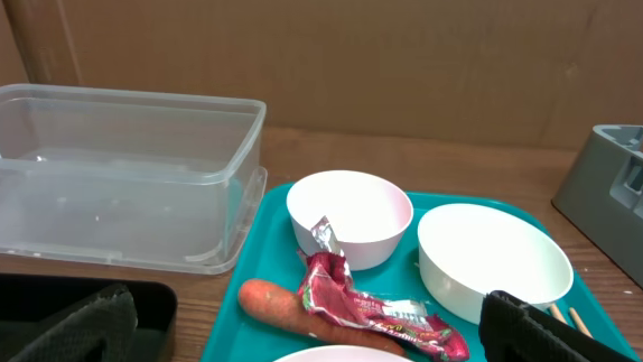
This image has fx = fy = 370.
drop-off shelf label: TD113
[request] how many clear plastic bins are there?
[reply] just one
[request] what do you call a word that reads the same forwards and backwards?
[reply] it's called a palindrome.
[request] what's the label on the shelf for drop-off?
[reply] the drop-off shelf label is TD113.
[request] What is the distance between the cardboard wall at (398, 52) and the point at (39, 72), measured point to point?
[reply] 607 mm
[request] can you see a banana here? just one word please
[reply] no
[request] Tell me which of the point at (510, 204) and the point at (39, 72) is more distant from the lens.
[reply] the point at (39, 72)
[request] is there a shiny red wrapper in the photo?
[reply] yes, there's a shiny red wrapper lying on the tray.
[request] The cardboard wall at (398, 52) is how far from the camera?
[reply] 556 mm
